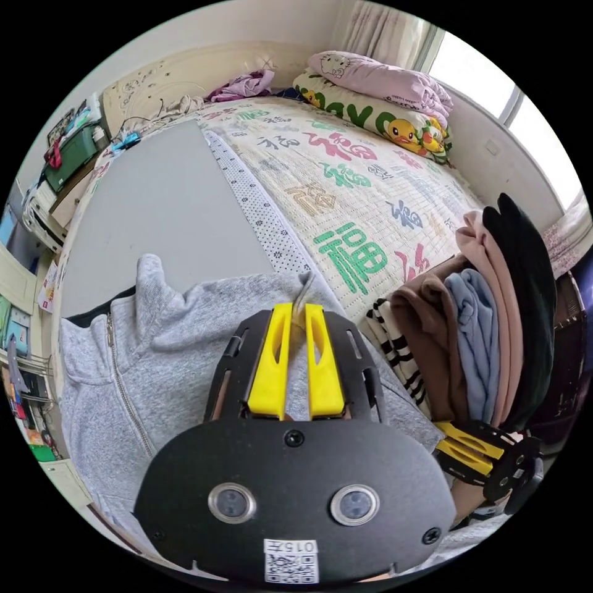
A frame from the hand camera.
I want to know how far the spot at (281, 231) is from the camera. 22.4 cm.
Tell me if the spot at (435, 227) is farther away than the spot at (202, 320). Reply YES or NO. YES.
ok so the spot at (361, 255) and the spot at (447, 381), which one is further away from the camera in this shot The spot at (361, 255).
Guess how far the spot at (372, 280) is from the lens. 22.2 cm.
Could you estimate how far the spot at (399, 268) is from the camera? 23.6 cm.
